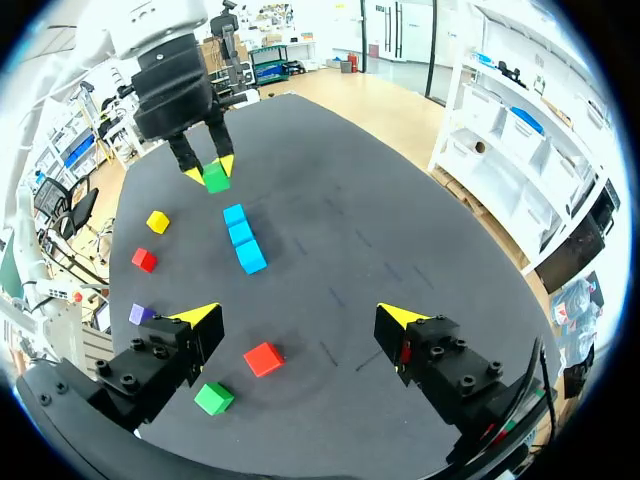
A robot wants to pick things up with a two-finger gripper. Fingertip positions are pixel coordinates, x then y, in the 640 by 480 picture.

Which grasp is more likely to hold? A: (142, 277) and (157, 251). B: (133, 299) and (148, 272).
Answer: A

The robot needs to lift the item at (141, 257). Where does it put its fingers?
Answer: [[141, 274], [154, 251]]

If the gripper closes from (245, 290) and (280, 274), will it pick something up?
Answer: No

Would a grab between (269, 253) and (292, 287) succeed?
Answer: No

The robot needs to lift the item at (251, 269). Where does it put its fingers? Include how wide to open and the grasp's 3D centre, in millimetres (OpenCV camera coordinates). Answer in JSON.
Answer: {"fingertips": [[236, 268], [270, 252]], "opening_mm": 52, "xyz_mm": [-73, 38, 285]}

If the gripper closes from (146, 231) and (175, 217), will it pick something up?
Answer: Yes

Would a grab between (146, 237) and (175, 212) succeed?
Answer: Yes

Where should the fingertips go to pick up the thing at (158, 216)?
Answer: [[153, 235], [167, 215]]

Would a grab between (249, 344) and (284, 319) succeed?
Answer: No

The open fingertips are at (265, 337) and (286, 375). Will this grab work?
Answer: Yes

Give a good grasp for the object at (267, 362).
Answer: [[248, 370], [286, 348]]

